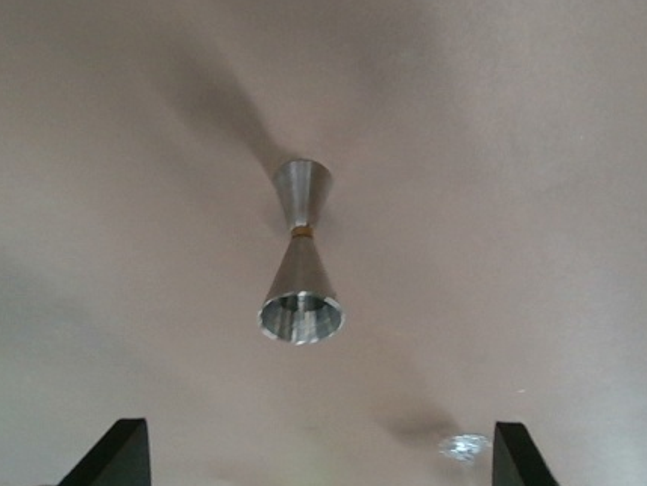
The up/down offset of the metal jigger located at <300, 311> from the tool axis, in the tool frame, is 0.004 meters up.
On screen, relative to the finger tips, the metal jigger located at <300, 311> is higher.
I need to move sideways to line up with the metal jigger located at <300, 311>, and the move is 0.022 meters to the left.
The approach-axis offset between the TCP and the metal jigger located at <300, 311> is 0.166 meters.
